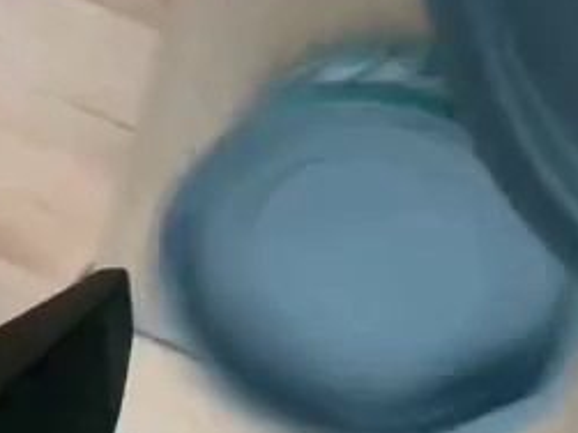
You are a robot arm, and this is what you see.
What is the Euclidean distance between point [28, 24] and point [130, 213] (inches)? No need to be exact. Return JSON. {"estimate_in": 3}
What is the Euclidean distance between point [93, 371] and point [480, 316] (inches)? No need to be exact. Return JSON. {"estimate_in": 2}
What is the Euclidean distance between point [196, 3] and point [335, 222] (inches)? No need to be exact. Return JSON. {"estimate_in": 2}
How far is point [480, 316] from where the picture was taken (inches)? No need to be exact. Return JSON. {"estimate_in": 5}
